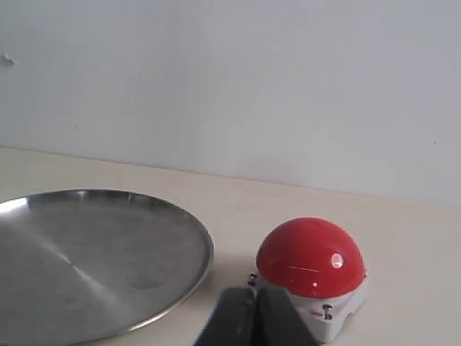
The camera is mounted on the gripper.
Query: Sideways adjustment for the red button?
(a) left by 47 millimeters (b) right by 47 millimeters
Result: b
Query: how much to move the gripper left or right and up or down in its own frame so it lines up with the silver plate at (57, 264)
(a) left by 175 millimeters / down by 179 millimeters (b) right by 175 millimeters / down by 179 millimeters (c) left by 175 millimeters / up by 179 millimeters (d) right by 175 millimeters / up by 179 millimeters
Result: a
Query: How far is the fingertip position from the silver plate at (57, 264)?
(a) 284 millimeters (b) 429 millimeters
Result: b
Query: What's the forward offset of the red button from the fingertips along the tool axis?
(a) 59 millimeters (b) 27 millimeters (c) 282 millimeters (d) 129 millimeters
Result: c
